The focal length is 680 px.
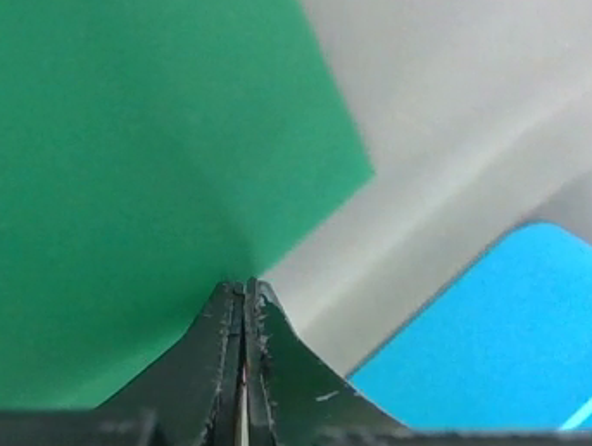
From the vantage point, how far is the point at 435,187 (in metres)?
0.181

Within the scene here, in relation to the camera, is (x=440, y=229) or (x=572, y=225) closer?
(x=440, y=229)

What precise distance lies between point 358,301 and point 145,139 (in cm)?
8.7

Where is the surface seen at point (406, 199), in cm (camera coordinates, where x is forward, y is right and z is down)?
(17.7, 2.8, -0.6)

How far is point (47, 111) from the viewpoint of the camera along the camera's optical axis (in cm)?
11.0

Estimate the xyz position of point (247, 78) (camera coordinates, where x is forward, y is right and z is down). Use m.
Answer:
(0.131, -0.010, -0.028)

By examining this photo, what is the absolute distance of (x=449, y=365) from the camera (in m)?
0.191

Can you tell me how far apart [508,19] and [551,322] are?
3.12 inches

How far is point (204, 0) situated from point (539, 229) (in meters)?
0.129

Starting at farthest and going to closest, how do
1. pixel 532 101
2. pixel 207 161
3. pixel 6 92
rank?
pixel 532 101, pixel 207 161, pixel 6 92

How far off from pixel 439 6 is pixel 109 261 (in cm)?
9.2

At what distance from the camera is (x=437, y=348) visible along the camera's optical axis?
19.5 centimetres

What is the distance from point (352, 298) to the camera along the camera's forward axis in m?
0.186

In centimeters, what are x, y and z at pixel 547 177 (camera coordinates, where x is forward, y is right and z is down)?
(20.1, 7.2, -1.3)

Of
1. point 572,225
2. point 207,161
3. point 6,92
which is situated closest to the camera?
point 6,92

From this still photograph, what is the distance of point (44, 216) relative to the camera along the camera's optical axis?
117 millimetres

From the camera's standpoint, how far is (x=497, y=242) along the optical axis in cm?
20.5

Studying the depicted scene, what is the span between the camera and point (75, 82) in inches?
4.34

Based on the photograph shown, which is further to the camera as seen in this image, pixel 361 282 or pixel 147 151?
pixel 361 282

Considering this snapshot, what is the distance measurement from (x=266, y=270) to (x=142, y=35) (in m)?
0.060

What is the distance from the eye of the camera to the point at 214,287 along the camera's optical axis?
13.9cm

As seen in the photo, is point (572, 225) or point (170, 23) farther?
point (572, 225)

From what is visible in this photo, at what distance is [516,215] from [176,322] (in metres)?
0.110
